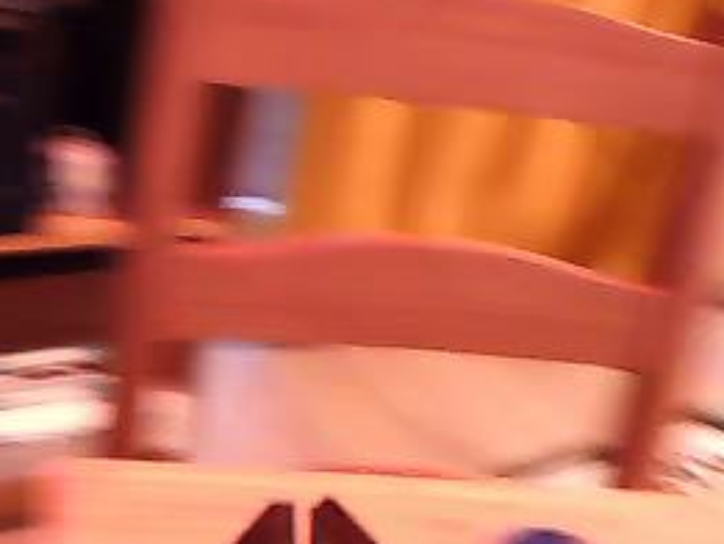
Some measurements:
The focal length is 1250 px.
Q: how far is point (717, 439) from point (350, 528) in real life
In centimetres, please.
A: 195.8 centimetres
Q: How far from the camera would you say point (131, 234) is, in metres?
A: 0.594 metres
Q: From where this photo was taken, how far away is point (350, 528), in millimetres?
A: 121 millimetres
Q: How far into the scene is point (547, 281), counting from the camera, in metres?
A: 0.677 metres
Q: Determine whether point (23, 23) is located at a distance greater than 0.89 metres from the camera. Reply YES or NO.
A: YES
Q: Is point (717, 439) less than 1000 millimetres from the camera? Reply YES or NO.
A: NO
